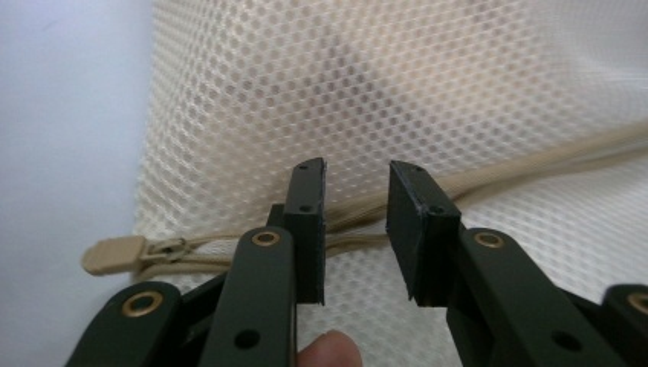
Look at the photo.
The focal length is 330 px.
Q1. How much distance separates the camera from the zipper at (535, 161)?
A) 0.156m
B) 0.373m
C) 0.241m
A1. A

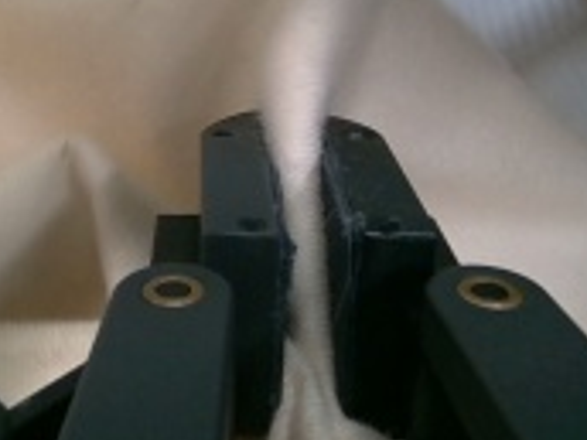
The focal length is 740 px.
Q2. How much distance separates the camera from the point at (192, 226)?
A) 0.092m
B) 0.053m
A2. A

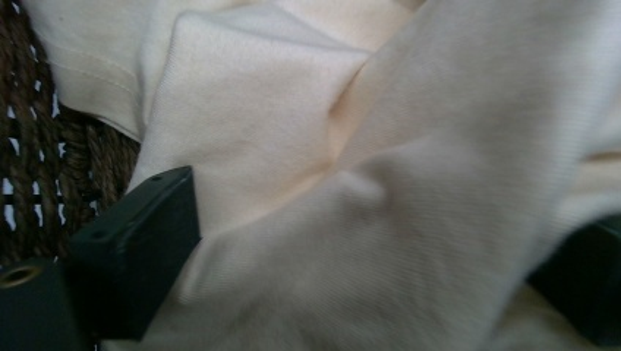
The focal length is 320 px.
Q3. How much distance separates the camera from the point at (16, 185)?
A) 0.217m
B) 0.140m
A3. B

